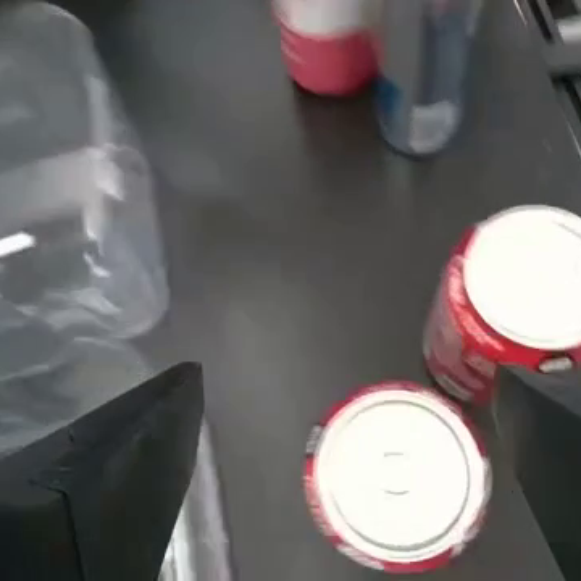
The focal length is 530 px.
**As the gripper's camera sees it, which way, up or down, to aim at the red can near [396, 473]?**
down

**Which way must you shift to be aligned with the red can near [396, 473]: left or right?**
right

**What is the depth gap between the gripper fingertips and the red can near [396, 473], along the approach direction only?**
about 1.4 inches

